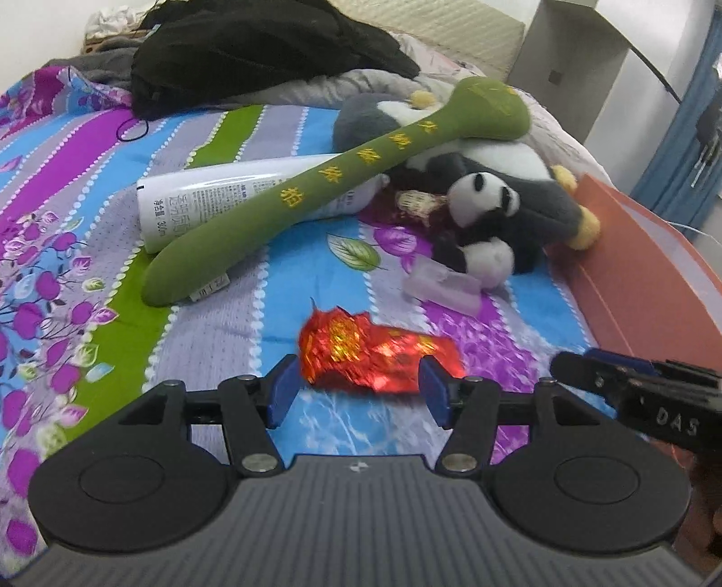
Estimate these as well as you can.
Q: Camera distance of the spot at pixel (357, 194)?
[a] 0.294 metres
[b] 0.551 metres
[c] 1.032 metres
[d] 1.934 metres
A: [a]
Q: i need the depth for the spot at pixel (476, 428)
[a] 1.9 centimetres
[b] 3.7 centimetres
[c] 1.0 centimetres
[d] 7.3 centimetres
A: [d]
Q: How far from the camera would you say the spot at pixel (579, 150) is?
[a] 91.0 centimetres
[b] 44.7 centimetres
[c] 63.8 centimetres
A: [a]
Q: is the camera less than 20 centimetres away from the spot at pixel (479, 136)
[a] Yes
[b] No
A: [b]
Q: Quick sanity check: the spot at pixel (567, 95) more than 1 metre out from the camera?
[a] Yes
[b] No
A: [a]
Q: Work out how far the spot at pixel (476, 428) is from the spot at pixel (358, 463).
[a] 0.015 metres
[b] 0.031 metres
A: [b]
